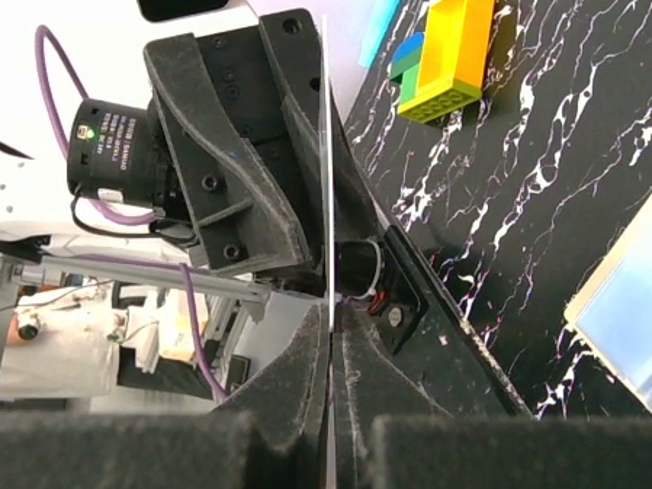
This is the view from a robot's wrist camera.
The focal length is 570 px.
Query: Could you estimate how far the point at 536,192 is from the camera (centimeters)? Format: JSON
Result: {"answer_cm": 43.4}
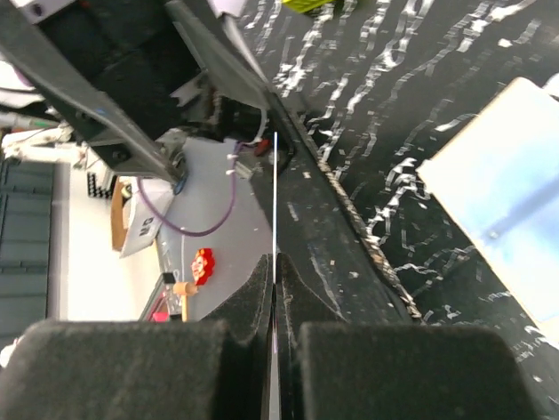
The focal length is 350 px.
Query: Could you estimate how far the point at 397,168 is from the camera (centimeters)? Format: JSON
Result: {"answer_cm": 34.2}
